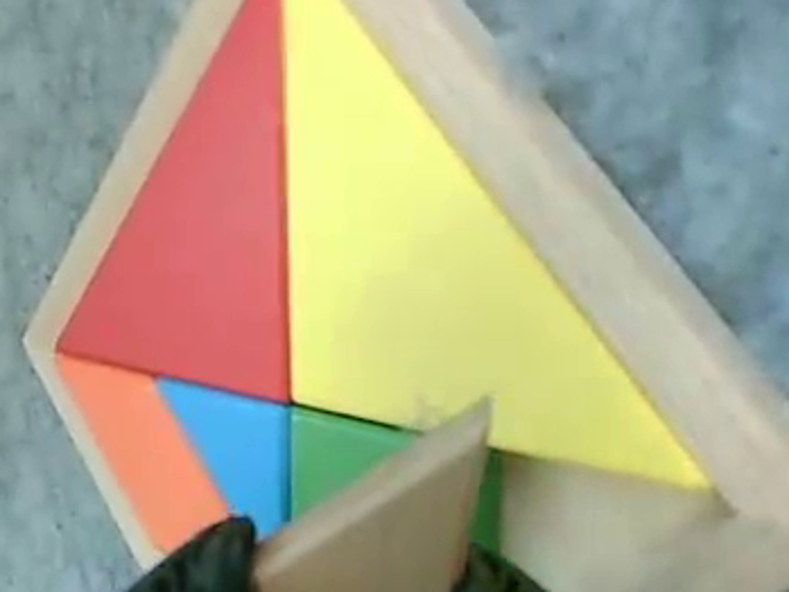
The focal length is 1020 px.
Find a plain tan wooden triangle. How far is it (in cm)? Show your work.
Position in the image: (358, 575)
Edges: (261, 552), (449, 587)
Size in the image = sqrt((449 - 261)^2 + (587 - 552)^2) = 191 px
Physical size ≈ 2.2 cm
Distance = focal length * physical size / size in the image = 1020 * 2.2 / 191 = 11.7 cm
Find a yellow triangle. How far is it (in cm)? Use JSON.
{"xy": [428, 310], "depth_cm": 14.0}
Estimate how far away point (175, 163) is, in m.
0.170
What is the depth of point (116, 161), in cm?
18.2
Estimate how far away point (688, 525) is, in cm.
12.4
